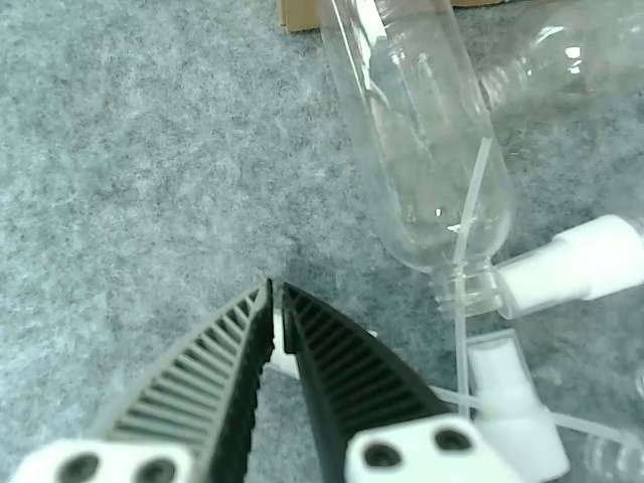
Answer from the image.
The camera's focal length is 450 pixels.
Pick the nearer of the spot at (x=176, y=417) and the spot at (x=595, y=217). The spot at (x=176, y=417).
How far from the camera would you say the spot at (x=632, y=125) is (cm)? 15.3 centimeters.
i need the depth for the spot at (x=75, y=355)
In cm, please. 14.9 centimeters.
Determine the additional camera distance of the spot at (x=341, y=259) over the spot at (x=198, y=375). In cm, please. 5.6 centimeters.
